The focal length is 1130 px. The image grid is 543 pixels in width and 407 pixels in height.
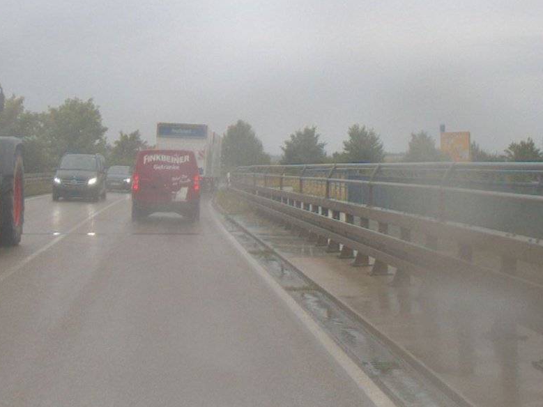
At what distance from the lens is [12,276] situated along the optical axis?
1432cm

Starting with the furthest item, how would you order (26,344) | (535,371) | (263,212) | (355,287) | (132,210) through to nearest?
1. (263,212)
2. (132,210)
3. (355,287)
4. (26,344)
5. (535,371)

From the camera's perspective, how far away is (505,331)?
9.41 m

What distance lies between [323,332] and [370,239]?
4.41m

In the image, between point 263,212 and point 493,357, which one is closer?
point 493,357

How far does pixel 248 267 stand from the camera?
16.3 metres

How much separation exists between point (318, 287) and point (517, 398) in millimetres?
6874

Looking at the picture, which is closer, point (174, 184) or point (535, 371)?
point (535, 371)

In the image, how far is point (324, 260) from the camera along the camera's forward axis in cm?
1642

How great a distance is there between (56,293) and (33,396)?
5388mm

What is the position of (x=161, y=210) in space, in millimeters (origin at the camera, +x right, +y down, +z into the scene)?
(-2886, 191, 29348)

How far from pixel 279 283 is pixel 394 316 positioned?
350cm

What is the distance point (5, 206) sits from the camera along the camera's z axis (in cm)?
1914

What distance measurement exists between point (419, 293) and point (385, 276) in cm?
182

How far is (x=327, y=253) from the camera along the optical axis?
17671 millimetres

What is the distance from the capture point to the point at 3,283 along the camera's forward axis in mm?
13249

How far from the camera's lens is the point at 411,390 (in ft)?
24.9

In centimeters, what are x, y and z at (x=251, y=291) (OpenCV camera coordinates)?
(-24, 98, 1321)

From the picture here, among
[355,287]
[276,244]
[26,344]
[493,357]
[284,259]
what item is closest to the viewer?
[493,357]

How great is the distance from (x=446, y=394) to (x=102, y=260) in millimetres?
9944

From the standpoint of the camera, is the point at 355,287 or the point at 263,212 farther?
the point at 263,212

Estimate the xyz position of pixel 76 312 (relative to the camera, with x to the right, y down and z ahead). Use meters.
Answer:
(-1.95, 1.04, 11.22)

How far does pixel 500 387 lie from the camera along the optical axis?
7.35 meters
